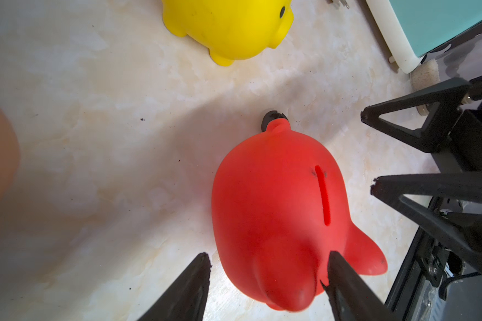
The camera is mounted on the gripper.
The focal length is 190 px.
The end-effector-frame vertical offset from the gripper line to the yellow pig comes out to 10.8 cm up.
In gripper coordinates, the offset from the fingertips to the red piggy bank is 0.7 cm to the right, 2.0 cm up and 1.6 cm forward.
The side-to-side move that centers the gripper on the yellow pig is 2.4 cm to the left.
